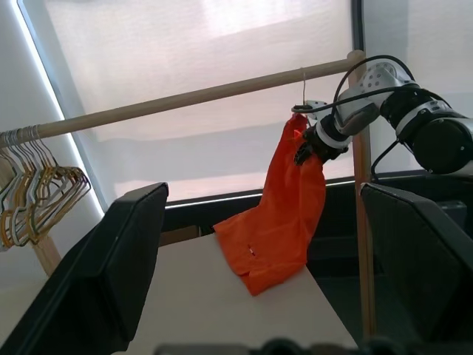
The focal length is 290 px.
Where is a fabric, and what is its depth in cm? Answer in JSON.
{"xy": [263, 240], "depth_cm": 62.4}
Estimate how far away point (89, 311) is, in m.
0.06
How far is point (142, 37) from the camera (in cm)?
101.9
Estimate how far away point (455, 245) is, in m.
0.07
